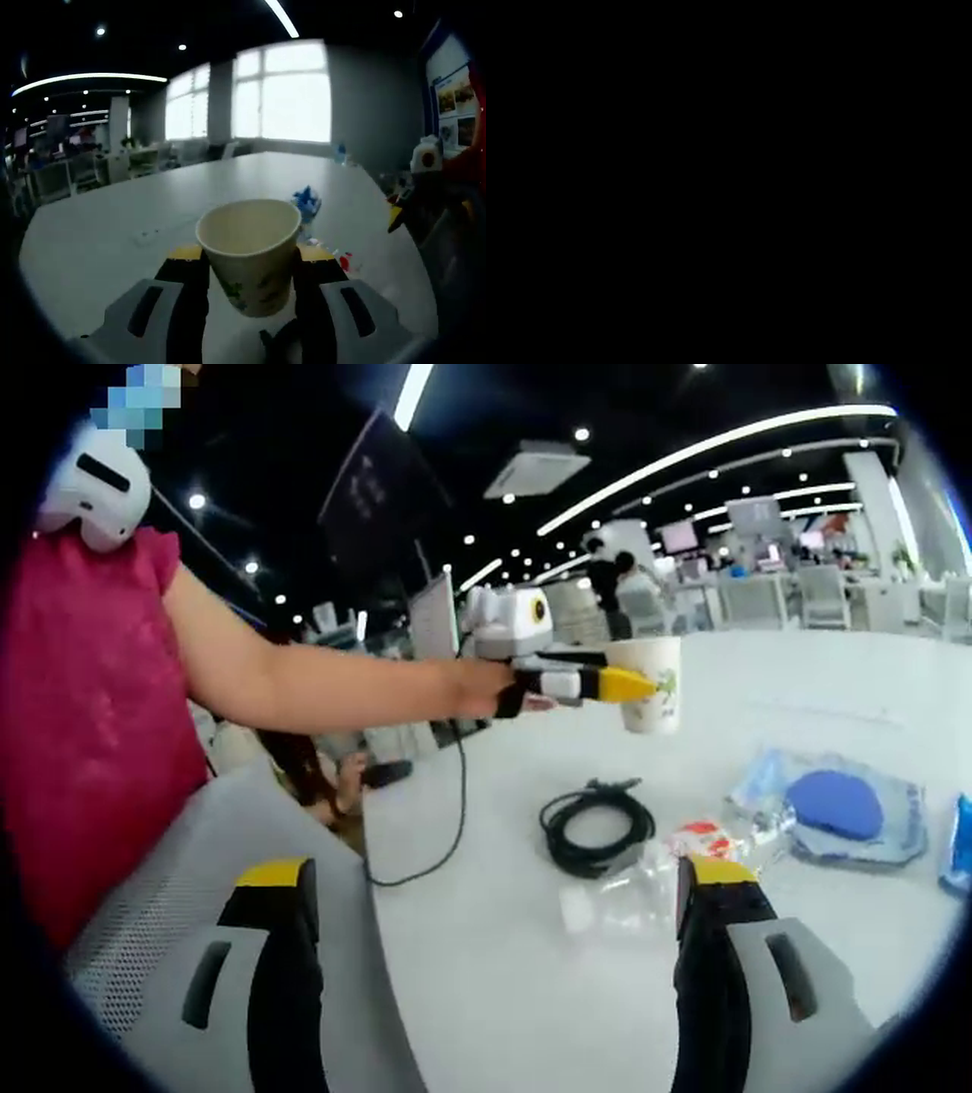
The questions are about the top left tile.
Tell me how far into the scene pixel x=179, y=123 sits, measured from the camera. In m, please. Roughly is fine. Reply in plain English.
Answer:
Seen from the camera, pixel x=179, y=123 lies at a depth of 3.7 m.
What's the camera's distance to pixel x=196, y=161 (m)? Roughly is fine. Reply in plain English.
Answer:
Pixel x=196, y=161 is at a depth of 2.5 m.
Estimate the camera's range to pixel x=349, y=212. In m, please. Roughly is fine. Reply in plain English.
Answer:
Pixel x=349, y=212 appears at a camera distance of 0.4 m.
